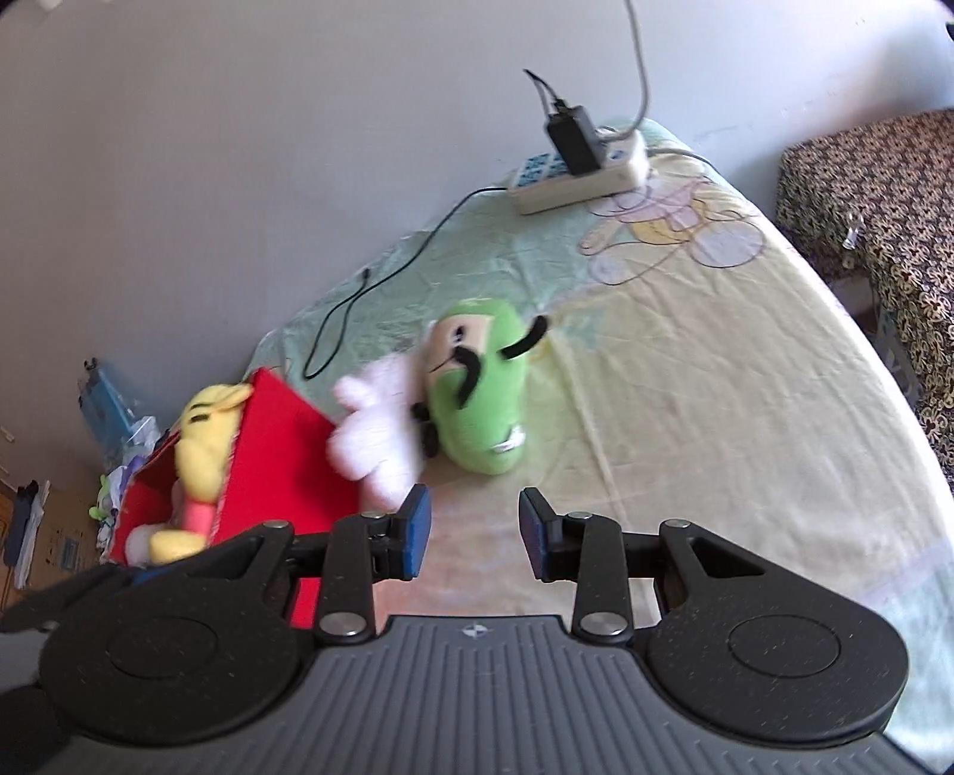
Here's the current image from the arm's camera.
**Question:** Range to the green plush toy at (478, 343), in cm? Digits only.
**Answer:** 29.6

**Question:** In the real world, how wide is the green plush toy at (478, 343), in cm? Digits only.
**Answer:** 6.8

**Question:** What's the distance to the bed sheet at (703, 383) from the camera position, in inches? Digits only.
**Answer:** 10.2

